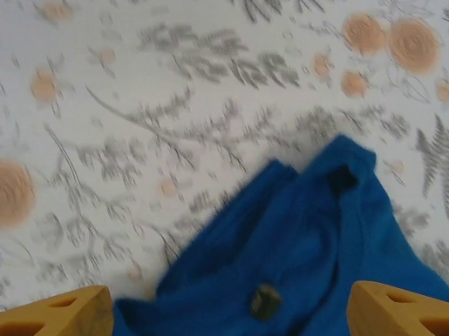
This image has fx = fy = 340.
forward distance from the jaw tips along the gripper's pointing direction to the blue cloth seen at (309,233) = 4.0 in
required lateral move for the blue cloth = right
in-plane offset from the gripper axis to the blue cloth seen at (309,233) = right by 1.9 in and down by 2.0 in
